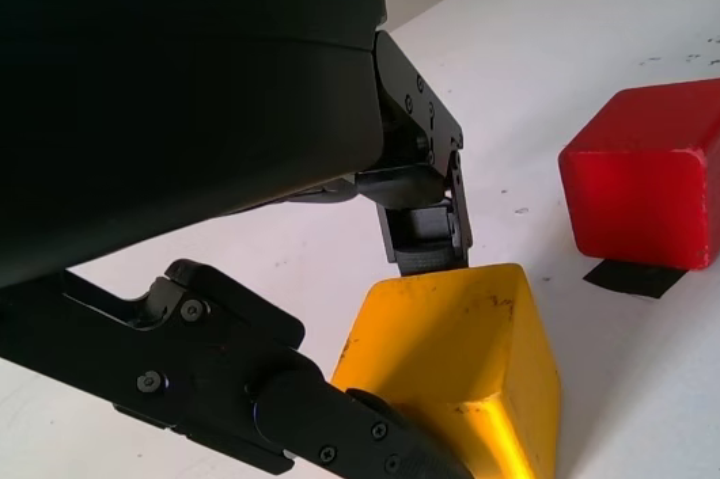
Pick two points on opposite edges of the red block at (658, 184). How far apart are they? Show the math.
Physical span ≈ 6.1 cm
Edge pixels: (658, 86), (658, 263)
Span in pixels = 263 − 86 = 177 px
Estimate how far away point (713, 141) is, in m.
0.15
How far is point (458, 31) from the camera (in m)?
0.53
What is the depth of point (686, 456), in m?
0.14
